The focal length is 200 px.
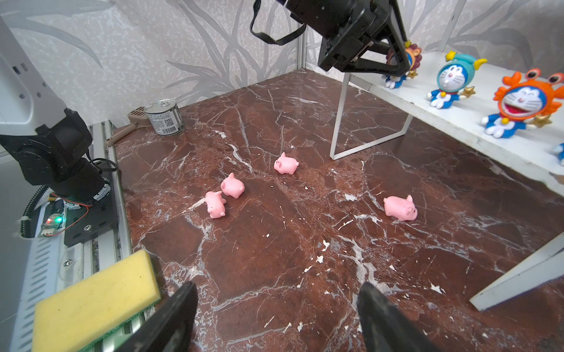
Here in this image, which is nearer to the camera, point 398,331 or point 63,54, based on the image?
point 398,331

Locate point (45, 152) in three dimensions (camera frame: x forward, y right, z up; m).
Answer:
(0.269, -0.310, 0.032)

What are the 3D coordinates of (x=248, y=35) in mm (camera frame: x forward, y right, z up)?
(694, -93, 466)

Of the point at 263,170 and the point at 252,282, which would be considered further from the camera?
the point at 263,170

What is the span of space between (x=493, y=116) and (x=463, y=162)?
276mm

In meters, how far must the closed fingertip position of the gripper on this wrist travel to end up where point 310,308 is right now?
0.181

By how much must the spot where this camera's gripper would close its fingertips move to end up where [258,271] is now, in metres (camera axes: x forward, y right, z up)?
(0.179, -0.022, -0.071)

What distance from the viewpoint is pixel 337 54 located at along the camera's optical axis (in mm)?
212

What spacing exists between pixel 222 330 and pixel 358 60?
1.097 ft

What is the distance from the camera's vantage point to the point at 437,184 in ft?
1.183

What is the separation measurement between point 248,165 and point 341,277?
0.261 metres

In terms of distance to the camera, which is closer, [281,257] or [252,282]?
[252,282]

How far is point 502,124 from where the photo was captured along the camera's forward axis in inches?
6.88

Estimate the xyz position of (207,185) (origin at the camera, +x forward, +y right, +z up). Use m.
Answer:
(0.390, -0.131, -0.016)

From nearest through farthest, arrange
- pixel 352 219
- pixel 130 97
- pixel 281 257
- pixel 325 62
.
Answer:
pixel 325 62, pixel 281 257, pixel 352 219, pixel 130 97

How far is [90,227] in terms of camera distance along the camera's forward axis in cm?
31.6

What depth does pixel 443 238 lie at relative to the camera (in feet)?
0.960

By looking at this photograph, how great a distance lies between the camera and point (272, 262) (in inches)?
11.05

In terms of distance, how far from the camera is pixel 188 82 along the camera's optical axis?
66.6cm

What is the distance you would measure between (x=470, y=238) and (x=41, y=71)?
3.031ft

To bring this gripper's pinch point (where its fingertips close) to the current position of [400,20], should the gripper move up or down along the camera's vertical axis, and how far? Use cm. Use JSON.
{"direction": "up", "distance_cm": 21.2}

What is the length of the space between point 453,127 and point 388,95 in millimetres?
84

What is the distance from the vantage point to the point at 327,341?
8.59 inches

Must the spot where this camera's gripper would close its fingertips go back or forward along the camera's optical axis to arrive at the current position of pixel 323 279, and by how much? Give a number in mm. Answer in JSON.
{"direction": "forward", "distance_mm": 168}

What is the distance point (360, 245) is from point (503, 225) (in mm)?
222

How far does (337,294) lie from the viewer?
0.816 feet

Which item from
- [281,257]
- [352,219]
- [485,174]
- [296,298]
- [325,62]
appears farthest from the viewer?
[485,174]
